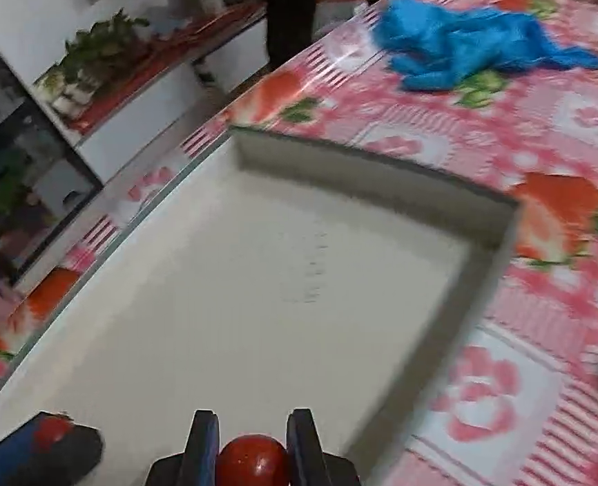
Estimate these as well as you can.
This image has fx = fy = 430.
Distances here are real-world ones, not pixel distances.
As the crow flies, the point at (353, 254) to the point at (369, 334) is 2.0 in.
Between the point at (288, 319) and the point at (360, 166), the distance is 4.0 in.
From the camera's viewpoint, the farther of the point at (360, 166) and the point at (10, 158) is the point at (10, 158).
